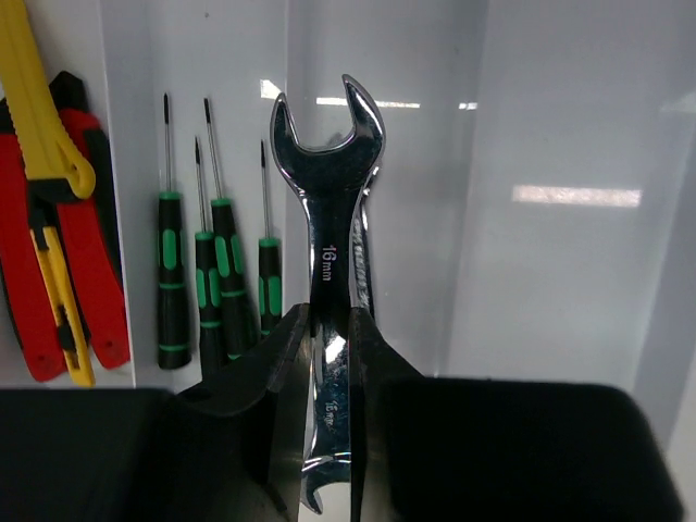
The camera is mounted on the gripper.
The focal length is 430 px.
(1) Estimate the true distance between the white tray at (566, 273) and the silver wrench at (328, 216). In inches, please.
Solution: Measured point to point, the white tray at (566, 273) and the silver wrench at (328, 216) are 5.4 inches apart.
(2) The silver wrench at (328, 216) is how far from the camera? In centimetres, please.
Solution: From the lens, the silver wrench at (328, 216) is about 13.3 centimetres away.
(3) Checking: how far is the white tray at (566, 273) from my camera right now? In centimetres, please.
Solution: The distance from the camera to the white tray at (566, 273) is 20.7 centimetres.
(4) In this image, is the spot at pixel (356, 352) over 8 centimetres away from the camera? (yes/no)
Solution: Yes.
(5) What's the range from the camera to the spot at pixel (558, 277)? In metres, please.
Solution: The spot at pixel (558, 277) is at a depth of 0.208 metres.
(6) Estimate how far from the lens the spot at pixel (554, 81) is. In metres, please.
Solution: The z-distance from the camera to the spot at pixel (554, 81) is 0.187 metres.
